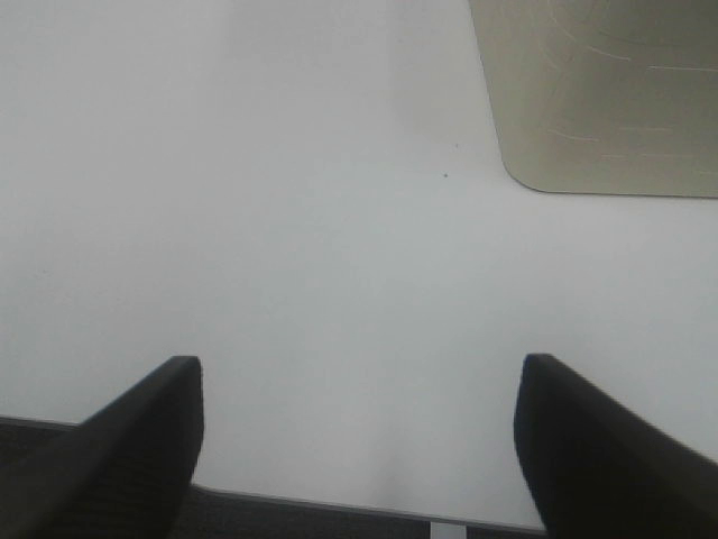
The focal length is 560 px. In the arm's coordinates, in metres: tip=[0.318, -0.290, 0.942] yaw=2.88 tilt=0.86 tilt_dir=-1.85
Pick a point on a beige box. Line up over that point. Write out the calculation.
Beige box: at (607, 90)
Where the gripper would land: (342, 493)
Gap right in the picture: about 0.155 m
Gap up in the picture: about 0.212 m
Picture right, in the arm's axes = (cos(yaw), sin(yaw)) = (cos(2.88), sin(2.88)) = (-0.966, 0.259)
Picture up, in the arm's axes = (-sin(yaw), cos(yaw)) = (-0.259, -0.966)
Move = gap right * picture right + gap up * picture up = 0.155 * (-0.966, 0.259) + 0.212 * (-0.259, -0.966) = (-0.205, -0.165) m
Target = tip + move = (0.318, -0.290) + (-0.205, -0.165) = (0.113, -0.455) m
Length of the move = sqrt((-0.205)^2 + (-0.165)^2) = 0.263 m
Already lined up (within 0.02 m)? 0.263 >= 0.02, so no
